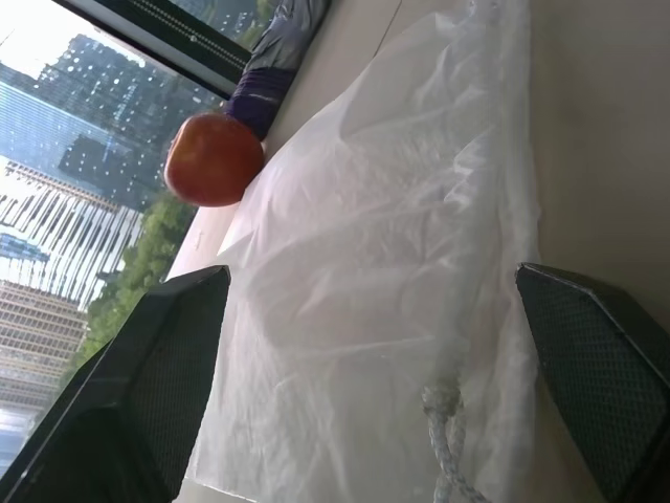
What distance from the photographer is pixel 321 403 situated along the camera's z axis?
0.389 ft

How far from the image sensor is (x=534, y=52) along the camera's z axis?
0.142m

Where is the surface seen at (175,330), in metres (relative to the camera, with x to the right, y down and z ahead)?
(-0.026, 0.013, 0.067)

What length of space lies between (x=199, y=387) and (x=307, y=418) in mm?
51

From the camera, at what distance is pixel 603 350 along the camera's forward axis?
6.7 centimetres

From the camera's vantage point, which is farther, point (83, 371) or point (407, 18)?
point (407, 18)

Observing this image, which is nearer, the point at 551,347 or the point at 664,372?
the point at 664,372

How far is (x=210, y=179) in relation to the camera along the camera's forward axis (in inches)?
16.21

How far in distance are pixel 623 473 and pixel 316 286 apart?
0.105 meters

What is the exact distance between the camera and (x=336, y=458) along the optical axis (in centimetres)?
11.0

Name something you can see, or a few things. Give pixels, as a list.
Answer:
- fabric [398,230]

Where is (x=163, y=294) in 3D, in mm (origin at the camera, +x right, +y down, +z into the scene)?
(-31, 8, 73)

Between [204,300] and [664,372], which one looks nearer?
[664,372]

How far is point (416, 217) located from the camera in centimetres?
13.1

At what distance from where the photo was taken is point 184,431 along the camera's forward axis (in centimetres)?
7.3

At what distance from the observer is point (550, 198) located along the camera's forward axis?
0.111 metres

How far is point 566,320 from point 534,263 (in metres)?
0.027
